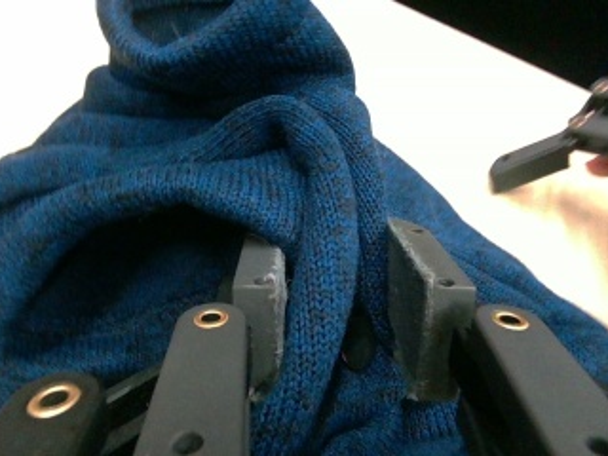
Who's farther from the camera here, pixel (272, 48) or pixel (544, 202)?

Pixel (544, 202).

How do the blue knit sweater at pixel (183, 190) and pixel (460, 147) compare, which is closer to the camera?

The blue knit sweater at pixel (183, 190).

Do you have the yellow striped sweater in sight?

No.

depth of pixel (310, 420)

79 millimeters.

